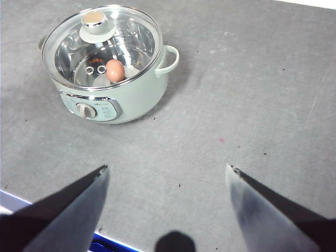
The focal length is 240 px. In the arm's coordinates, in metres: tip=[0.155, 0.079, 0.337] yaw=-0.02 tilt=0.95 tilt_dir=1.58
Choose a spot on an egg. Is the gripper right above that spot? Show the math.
Egg: pixel (116, 70)
Spot straight below the gripper: (177, 244)
Error right in the picture ≈ -0.127 m
Error up in the picture ≈ 0.324 m
Picture right, in the arm's axes = (cos(yaw), sin(yaw)) = (cos(-0.02), sin(-0.02)) = (1.000, -0.020)
Picture up, in the arm's axes = (-sin(yaw), cos(yaw)) = (0.020, 1.000)
Move = error right · picture right + error up · picture up = -0.127 · (1.000, -0.020) + 0.324 · (0.020, 1.000) = (-0.121, 0.327) m
Goal = tip + move = (0.155, 0.079) + (-0.121, 0.327) = (0.034, 0.406) m
Distance to move = √((-0.121)² + 0.327²) = 0.349 m
Lined up (within 0.02 m)? 0.349 ≥ 0.02, so no
